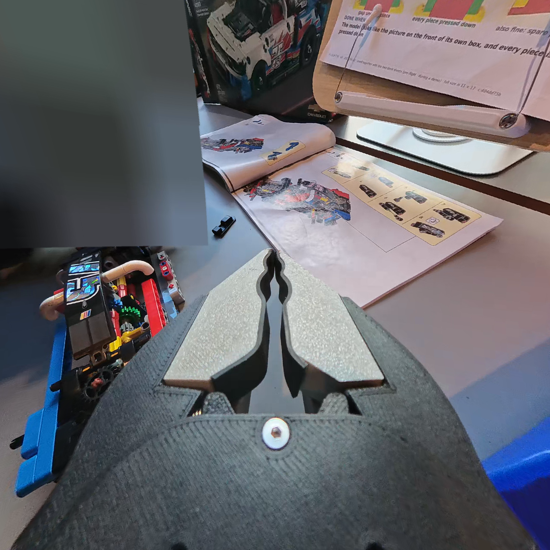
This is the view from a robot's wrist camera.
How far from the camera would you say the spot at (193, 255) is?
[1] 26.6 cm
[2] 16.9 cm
[1]
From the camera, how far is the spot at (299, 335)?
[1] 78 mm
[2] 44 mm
[1]
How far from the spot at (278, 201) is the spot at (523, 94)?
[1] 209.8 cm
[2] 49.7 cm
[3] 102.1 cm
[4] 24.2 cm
[4]
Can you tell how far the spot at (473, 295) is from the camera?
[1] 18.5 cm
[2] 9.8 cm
[1]
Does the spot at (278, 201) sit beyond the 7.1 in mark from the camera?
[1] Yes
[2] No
[1]
